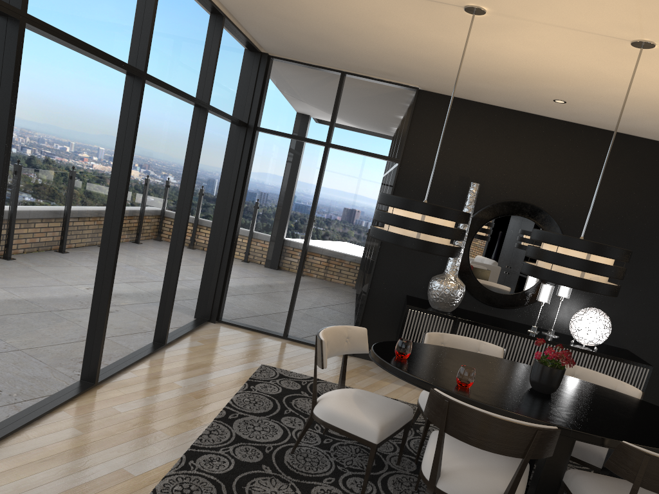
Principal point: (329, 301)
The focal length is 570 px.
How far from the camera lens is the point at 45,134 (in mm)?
2759

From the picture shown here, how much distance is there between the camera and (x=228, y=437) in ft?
11.6

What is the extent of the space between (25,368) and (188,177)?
6.92ft

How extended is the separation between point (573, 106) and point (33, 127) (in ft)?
13.4

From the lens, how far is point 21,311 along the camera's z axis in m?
2.92

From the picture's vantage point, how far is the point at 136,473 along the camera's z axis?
2942 millimetres

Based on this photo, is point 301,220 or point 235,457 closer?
point 235,457

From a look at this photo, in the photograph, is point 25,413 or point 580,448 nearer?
point 25,413

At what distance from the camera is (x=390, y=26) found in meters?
3.73

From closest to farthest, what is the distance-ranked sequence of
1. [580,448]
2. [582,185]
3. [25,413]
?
[25,413]
[580,448]
[582,185]

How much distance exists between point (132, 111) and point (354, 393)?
2.20 m

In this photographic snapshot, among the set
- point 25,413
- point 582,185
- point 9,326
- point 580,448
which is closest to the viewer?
point 9,326

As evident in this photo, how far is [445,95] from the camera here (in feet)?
17.8

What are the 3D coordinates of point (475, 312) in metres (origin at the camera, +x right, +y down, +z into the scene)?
(1.47, 0.11, 5.72)

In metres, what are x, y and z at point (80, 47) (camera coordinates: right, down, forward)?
(-1.21, -1.24, 2.77)

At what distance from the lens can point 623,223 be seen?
5.42 meters

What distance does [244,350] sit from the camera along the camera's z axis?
5328 millimetres

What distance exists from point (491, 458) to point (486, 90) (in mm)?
3260

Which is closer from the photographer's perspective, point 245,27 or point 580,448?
point 580,448

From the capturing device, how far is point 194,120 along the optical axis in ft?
14.5

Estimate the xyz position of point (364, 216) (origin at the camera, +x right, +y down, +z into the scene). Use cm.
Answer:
(35, -85, 571)

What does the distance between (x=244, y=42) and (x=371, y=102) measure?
4.26 feet

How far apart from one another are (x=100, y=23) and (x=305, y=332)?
3.64 meters
